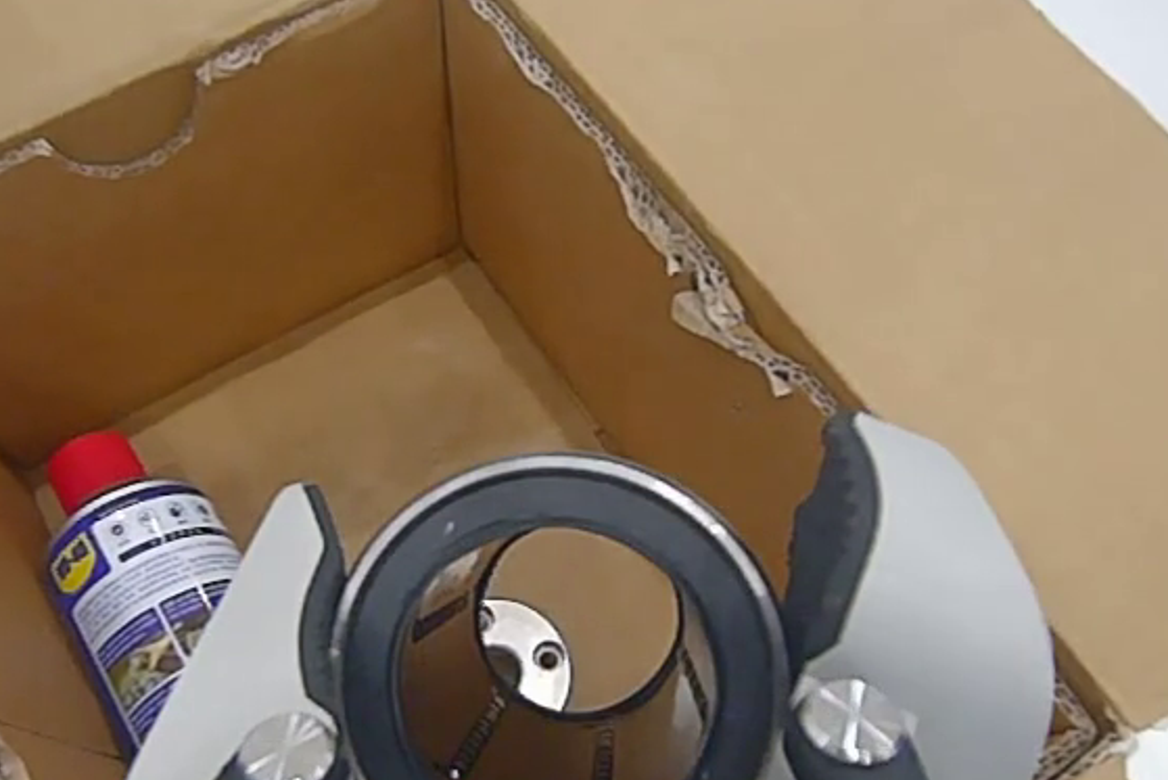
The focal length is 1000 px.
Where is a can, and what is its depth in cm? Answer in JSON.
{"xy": [143, 578], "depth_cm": 33.6}
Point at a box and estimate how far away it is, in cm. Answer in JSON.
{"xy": [99, 153], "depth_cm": 31.3}
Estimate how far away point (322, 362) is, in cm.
43.7
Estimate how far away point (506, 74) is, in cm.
32.2
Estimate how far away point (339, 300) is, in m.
0.443
